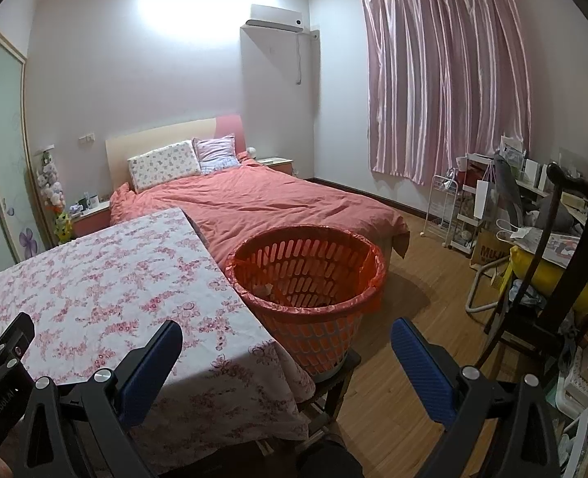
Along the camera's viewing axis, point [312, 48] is 106 in out.
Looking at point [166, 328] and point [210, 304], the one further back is point [210, 304].
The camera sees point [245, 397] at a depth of 10 in.
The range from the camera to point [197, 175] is 85 in.
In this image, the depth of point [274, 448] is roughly 25 in.
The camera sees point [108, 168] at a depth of 73 in.
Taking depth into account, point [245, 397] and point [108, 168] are 98 in apart.
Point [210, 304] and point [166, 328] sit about 9 in from each other.
